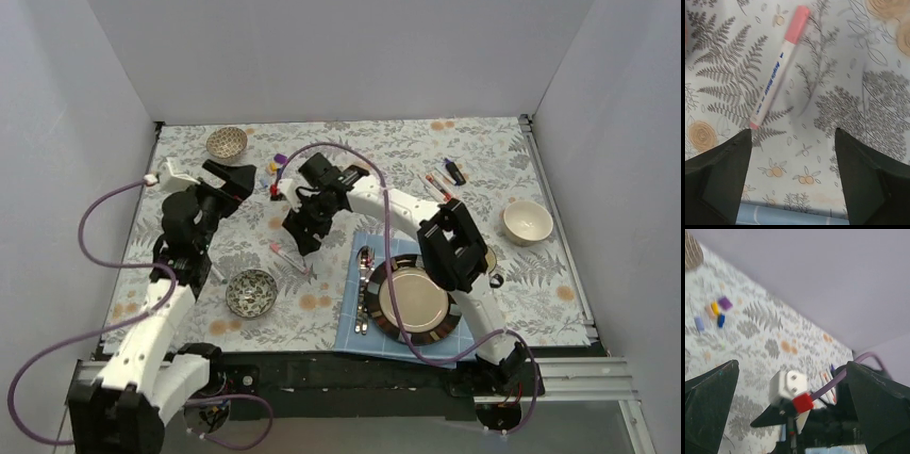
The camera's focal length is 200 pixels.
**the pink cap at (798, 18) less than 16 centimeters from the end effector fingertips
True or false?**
true

